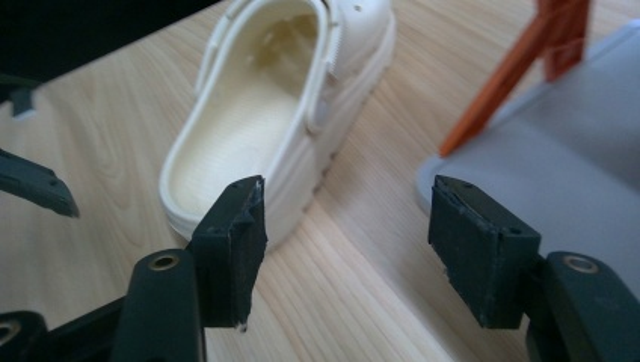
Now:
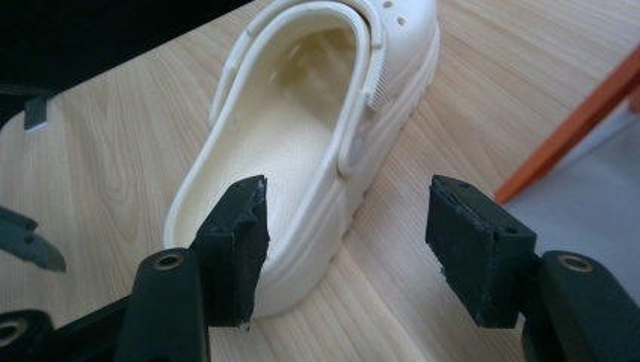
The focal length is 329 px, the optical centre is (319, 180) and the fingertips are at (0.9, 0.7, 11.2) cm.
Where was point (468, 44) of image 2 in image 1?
[421, 32]
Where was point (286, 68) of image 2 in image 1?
[261, 53]
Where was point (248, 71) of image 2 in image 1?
[228, 50]
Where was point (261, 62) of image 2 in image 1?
[240, 43]
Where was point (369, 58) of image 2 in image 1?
[328, 34]
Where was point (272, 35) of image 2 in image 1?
[248, 18]
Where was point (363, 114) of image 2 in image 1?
[325, 80]
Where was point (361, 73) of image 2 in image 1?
[322, 46]
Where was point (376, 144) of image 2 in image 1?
[341, 112]
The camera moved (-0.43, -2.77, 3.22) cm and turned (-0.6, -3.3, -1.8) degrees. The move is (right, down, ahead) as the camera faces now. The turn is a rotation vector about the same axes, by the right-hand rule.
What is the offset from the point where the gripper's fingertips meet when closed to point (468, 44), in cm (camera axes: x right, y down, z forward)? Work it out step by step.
Same point in image 1: (421, 32)
Lens distortion: small
Corrected for the turn = (421, 32) rotated by (0.6, 3.3, 1.8) degrees = (448, 28)
Parallax in x = 448 - 468 = -20 px
Pixels from centre = 448 - 319 = 129 px
Depth = (focal length × move right - pixels from centre × move ahead) / parallax = (329 × (-0.43) - 129 × 3.22) / (-20) = (-141.47 - 415.38) / (-20) = -556.85 / (-20) = 27.8 cm
Right of the camera ≈ 12.7 cm
Down from the camera ≈ -11.6 cm
From the fingertips = (right, down, depth) - fingertips = (12.7, -11.6, 27.8) - (0.9, 0.7, 11.2) = (11.8, -12.3, 16.6) cm
Would closing now pinch that exact spot? no
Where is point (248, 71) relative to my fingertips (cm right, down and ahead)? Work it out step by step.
Same point in image 1: (228, 50)
Lens distortion: small
Corrected for the turn = (228, 50) rotated by (0.6, 3.3, 1.8) degrees = (252, 45)
Parallax in y = 45 - 71 = -26 px
Pixels from centre = 45 - 180 = -135 px
Depth = (focal length × move down - pixels from centre × move ahead) / parallax = (329 × (-2.77) - (-135) × 3.22) / (-26) = (-911.33 - (-434.7)) / (-26) = -476.63 / (-26) = 18.3 cm
Right of the camera = (x - centre x) × depth / focal length = (248 - 319) × 18.3 / 329 = -3.9 cm
Down from the camera = (y - centre y) × depth / focal length = (71 - 180) × 18.3 / 329 = -6.1 cm
From the fingertips = (right, down, depth) - fingertips = (-3.9, -6.1, 18.3) - (0.9, 0.7, 11.2) = (-4.8, -6.8, 7.1) cm
Would closing now pinch that exact spot? no
